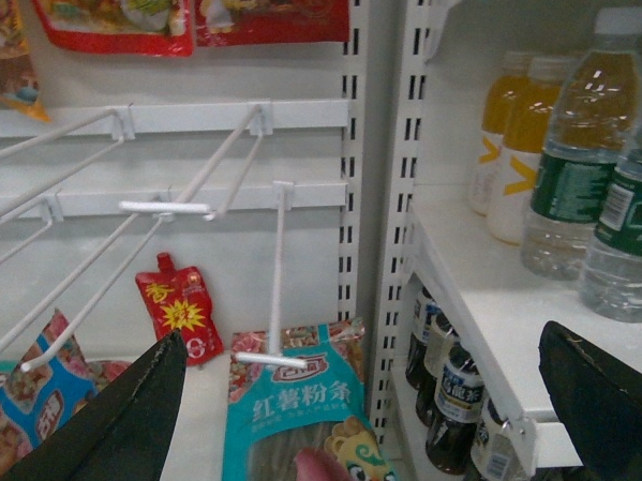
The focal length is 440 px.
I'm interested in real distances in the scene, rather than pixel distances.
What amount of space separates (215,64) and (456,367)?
421 millimetres

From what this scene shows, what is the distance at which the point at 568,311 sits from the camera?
1.179ft

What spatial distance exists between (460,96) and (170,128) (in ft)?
1.09

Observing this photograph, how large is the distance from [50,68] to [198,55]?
15.4 centimetres

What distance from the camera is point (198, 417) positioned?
1.813ft

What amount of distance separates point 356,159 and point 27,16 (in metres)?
0.38

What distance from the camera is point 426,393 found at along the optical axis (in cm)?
58.7

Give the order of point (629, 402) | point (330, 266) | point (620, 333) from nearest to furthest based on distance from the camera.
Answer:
point (629, 402) → point (620, 333) → point (330, 266)

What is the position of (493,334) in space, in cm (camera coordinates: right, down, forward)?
(13.5, 7.4, 33.4)

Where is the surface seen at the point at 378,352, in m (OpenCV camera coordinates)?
(0.095, 0.186, 0.701)

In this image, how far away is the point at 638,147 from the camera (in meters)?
0.30

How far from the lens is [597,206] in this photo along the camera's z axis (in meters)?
0.35

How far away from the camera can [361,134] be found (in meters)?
0.54

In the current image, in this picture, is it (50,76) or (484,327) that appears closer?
(484,327)

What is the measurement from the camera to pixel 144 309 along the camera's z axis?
2.023ft

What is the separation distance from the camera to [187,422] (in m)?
0.55

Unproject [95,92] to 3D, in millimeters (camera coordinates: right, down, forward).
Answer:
(-242, -159, 466)

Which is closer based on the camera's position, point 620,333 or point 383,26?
point 620,333

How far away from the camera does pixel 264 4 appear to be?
40.3 cm

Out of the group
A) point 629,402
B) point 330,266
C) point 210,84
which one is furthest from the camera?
point 330,266

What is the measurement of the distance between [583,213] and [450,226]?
160mm

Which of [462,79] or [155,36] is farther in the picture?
[462,79]

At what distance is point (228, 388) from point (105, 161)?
1.074 feet
